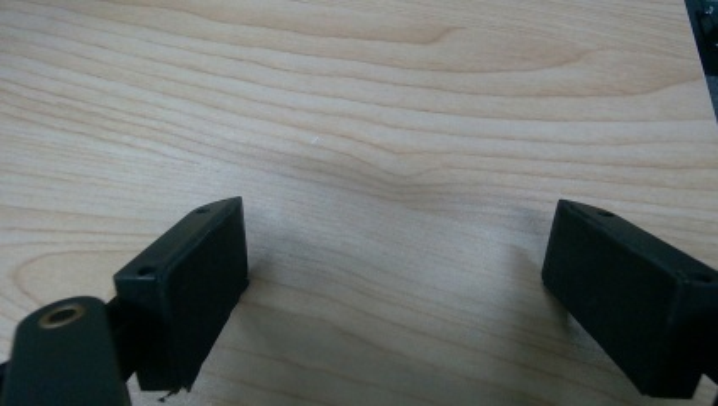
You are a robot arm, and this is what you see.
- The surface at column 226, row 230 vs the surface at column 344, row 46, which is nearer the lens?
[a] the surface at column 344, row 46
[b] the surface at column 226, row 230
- b
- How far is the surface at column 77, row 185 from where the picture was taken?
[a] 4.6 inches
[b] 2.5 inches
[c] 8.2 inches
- a
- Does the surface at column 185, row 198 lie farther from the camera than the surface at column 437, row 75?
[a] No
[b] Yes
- a
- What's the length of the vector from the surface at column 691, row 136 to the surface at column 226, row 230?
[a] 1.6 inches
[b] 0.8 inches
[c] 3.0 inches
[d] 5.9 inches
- d
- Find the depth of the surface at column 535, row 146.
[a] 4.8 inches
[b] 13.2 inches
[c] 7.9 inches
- a
